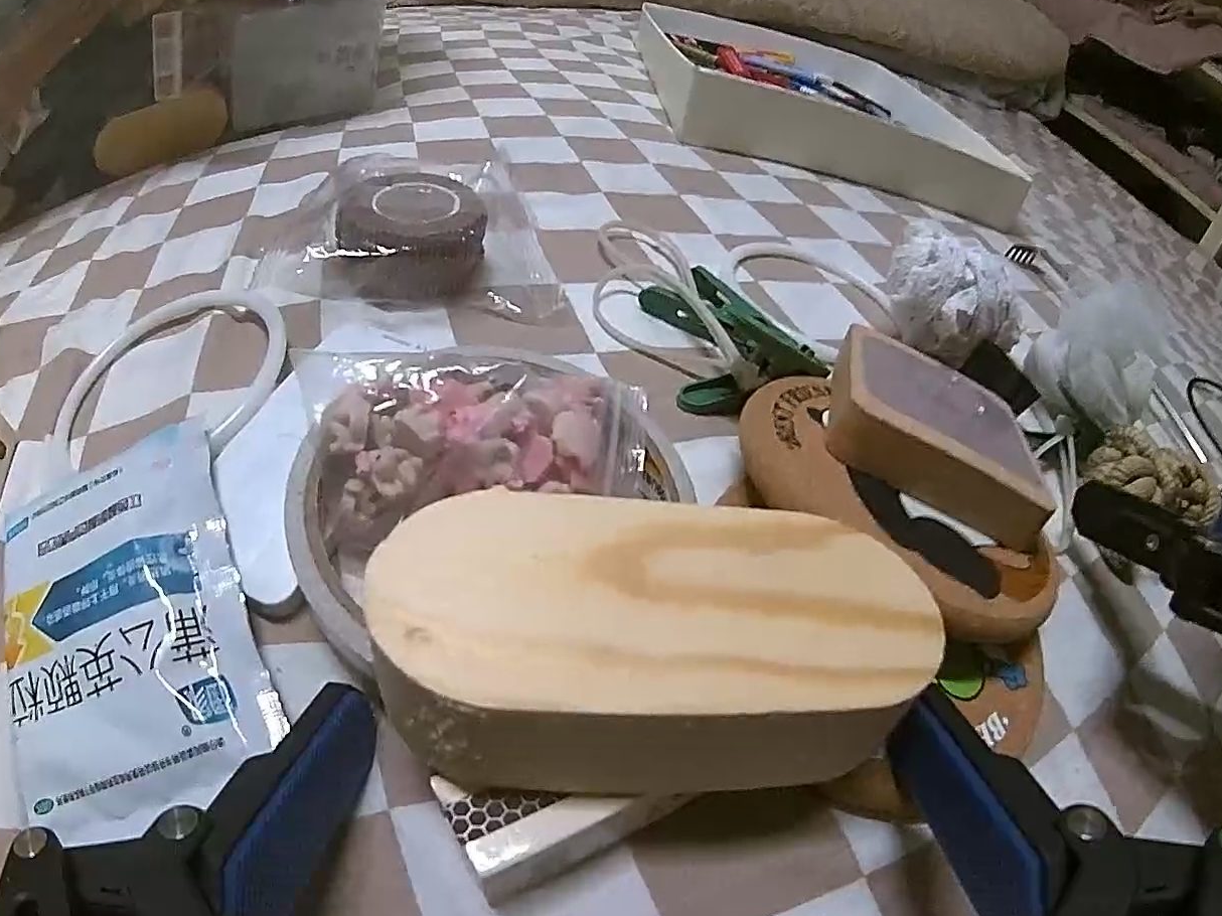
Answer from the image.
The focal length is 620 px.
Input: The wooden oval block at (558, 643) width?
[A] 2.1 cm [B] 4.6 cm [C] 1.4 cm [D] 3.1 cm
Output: B
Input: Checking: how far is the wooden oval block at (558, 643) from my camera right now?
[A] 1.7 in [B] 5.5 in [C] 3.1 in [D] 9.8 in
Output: C
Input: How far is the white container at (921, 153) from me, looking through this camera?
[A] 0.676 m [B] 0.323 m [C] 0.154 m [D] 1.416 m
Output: B
